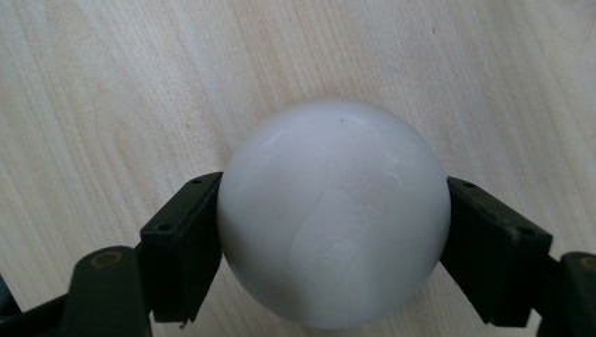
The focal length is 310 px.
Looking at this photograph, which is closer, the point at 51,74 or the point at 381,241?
the point at 381,241

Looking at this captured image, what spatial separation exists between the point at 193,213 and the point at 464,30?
108 millimetres

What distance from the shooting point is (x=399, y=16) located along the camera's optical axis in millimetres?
107

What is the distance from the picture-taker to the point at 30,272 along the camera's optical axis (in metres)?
0.122

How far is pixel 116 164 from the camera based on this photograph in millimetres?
116

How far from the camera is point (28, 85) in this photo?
11.1 centimetres

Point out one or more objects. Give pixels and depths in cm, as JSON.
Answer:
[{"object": "white ball", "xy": [336, 212], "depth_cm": 7.3}]

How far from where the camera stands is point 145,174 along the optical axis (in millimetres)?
116

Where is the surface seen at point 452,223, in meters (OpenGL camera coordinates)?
(0.043, -0.015, -0.084)

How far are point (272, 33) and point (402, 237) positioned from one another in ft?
0.265

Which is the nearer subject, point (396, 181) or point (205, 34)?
point (396, 181)

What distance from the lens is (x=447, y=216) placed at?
0.079 metres

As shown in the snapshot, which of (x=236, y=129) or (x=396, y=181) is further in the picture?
(x=236, y=129)

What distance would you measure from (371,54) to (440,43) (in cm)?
2.5

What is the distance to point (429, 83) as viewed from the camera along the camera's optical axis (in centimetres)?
11.0

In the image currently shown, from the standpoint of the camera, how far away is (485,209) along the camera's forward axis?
0.073 metres

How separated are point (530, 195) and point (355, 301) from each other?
0.288ft

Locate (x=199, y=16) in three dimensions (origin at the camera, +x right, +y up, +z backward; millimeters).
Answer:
(-35, 54, -107)
